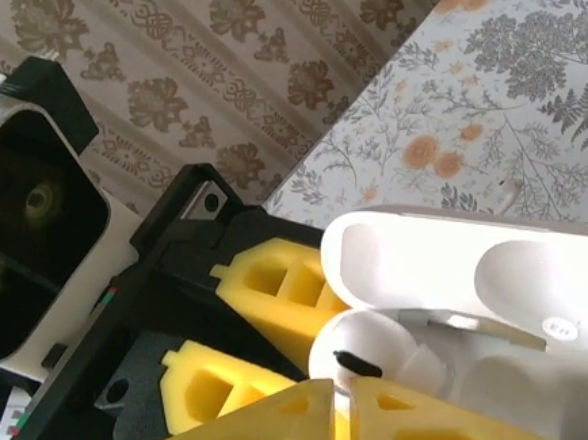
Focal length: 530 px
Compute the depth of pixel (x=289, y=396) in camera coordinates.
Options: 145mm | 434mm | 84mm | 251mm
84mm

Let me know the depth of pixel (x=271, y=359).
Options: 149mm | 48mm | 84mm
149mm

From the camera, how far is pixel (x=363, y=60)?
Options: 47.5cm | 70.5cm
70.5cm

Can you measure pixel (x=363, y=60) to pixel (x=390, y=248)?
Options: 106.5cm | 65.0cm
65.0cm

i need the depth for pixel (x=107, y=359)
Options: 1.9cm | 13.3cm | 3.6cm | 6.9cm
13.3cm

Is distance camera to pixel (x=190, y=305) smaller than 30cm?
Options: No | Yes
Yes

